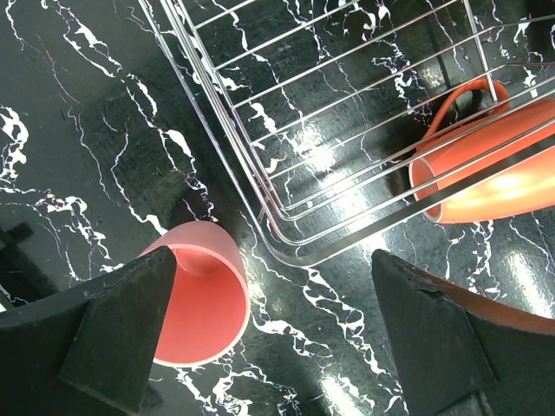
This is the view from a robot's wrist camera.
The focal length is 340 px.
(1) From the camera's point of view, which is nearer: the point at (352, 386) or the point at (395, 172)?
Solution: The point at (395, 172).
